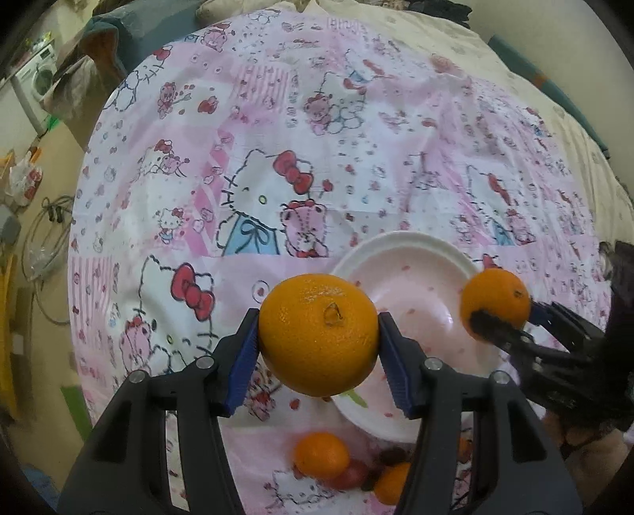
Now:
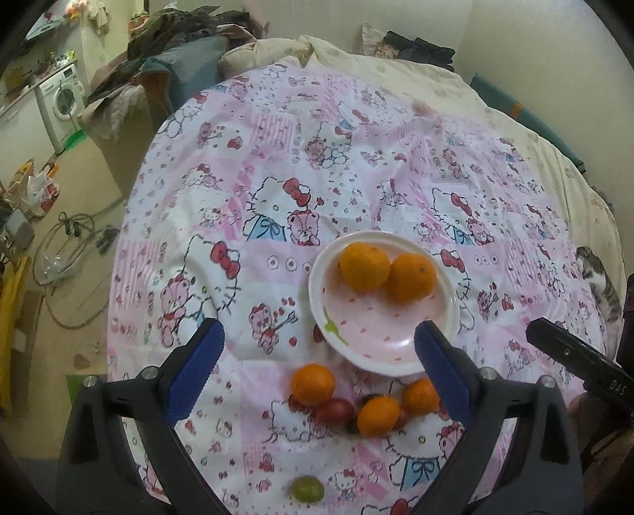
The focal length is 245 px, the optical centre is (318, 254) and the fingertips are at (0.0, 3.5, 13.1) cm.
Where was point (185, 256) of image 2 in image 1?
[139, 290]
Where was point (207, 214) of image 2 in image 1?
[164, 220]
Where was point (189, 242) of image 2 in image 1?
[142, 267]
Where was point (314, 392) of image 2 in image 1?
[323, 470]
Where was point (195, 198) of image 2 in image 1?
[150, 194]
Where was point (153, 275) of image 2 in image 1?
[109, 310]
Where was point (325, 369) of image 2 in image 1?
[335, 437]
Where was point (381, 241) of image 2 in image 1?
[414, 246]
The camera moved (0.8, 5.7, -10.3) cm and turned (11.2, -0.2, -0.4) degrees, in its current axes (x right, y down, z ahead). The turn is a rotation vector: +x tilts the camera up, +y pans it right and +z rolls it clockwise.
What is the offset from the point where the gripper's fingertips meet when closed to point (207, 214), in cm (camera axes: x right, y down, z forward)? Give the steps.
Same point in image 1: (164, 220)
Lens distortion: large, but it has little effect on this depth
Without the rotation = (164, 220) rotated by (-11.2, 0.2, 0.4) degrees = (167, 267)
Disparity in y = 267 - 214 = 53 px
Pixels from centre = 267 - 254 = 13 px
Depth = (focal length * move down - pixels from centre * move ahead) / disparity = (245 * 5.7 - 13 * (-10.3)) / 53 = (1396.5 - (-133.9)) / 53 = 1530.4 / 53 = 28.9 cm
Right of the camera ≈ -14.3 cm
Down from the camera ≈ -5.1 cm
From the fingertips = (right, down, depth) - fingertips = (-14.3, -5.1, 28.9) - (0.0, 3.5, 13.1) = (-14.3, -8.6, 15.8) cm
Is that point where the fingertips would close? no
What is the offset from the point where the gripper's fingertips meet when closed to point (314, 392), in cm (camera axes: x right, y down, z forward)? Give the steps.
Same point in image 1: (323, 470)
Lens distortion: too large to triangulate
Estimated depth ≈ 19.7 cm
Right of the camera ≈ -0.4 cm
Down from the camera ≈ 12.6 cm
From the fingertips = (right, down, depth) - fingertips = (-0.4, 12.6, 19.7) - (0.0, 3.5, 13.1) = (-0.4, 9.1, 6.6) cm
Is that point where the fingertips would close? no
